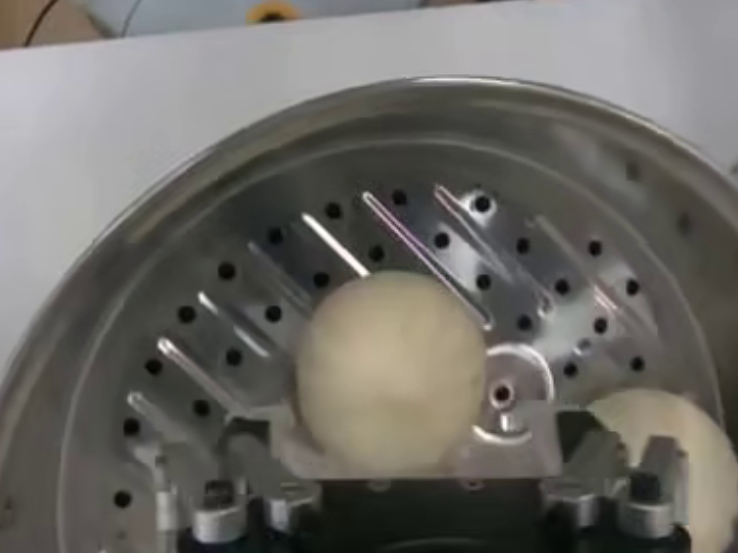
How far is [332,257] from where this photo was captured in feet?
0.852

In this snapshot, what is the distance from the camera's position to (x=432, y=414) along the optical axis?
0.733 feet

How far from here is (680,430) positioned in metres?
0.247

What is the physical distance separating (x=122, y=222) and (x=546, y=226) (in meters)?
0.174

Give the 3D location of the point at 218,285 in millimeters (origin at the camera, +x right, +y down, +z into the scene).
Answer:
(-58, 3, 251)

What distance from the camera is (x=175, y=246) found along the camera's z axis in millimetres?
246

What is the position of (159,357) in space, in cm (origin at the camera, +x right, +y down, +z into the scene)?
(-8.0, 3.1, 24.8)

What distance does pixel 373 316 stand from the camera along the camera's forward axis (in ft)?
0.733

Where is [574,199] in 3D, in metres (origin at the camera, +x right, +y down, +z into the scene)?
(0.088, -0.033, 0.275)

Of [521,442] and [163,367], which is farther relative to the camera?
[521,442]

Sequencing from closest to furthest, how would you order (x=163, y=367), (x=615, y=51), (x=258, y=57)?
(x=163, y=367), (x=258, y=57), (x=615, y=51)

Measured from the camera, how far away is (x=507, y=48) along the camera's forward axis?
0.427 meters

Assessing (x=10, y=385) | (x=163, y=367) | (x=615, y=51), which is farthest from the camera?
(x=615, y=51)

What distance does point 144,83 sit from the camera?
0.385m

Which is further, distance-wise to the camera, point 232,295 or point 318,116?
point 232,295

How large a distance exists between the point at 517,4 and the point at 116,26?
2.186 feet

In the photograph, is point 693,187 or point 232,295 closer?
point 693,187

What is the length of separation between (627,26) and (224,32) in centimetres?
27.4

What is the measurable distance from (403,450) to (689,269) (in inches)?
5.95

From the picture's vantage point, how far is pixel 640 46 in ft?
1.461

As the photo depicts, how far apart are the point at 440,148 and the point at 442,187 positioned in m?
0.016

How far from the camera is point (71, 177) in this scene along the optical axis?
380 millimetres

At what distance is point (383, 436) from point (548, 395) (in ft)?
0.292
